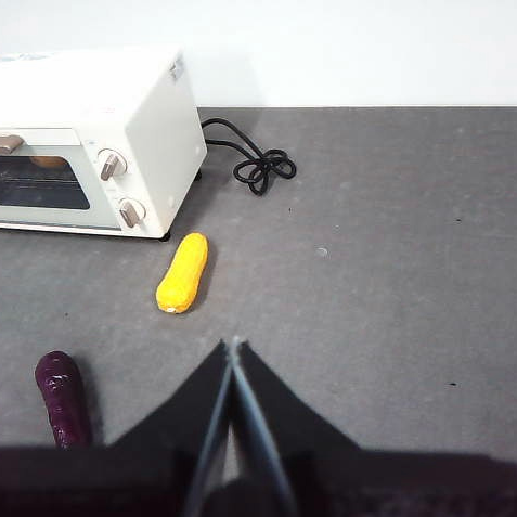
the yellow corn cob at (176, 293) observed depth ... 23.1 in
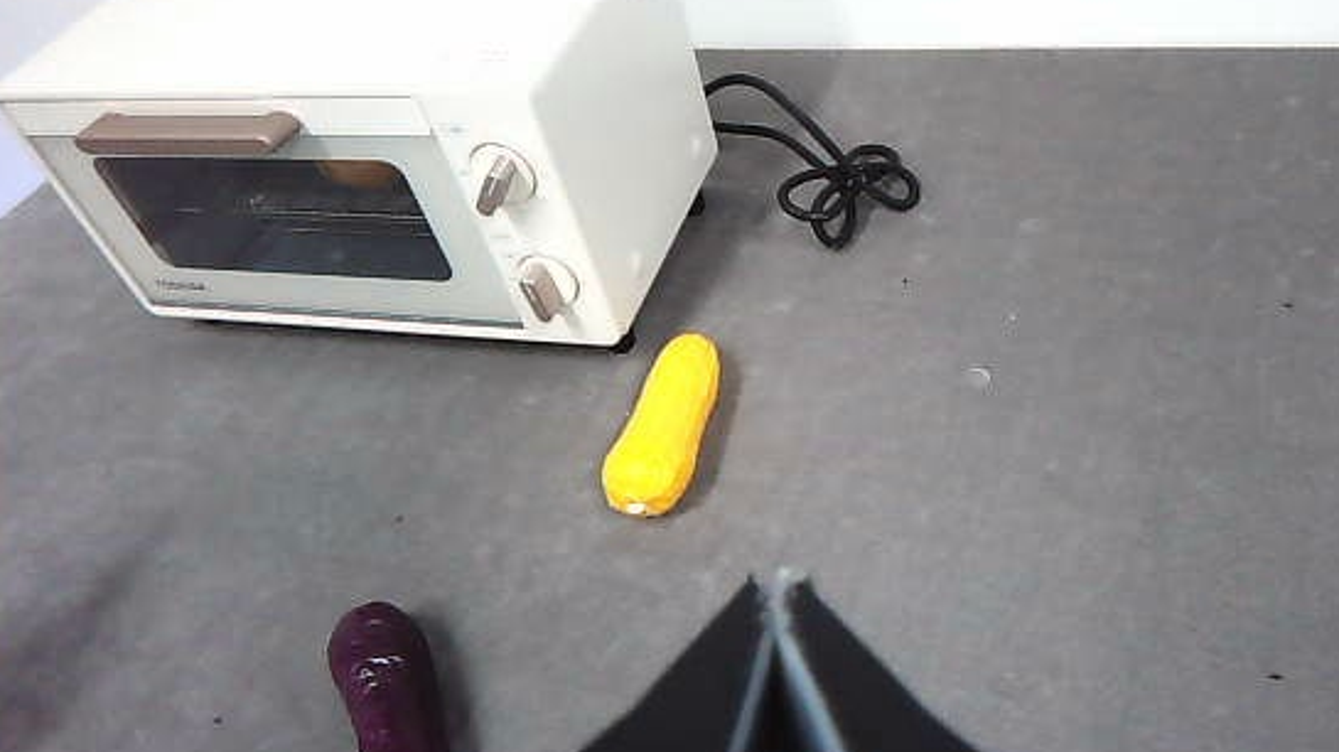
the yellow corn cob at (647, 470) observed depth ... 23.1 in
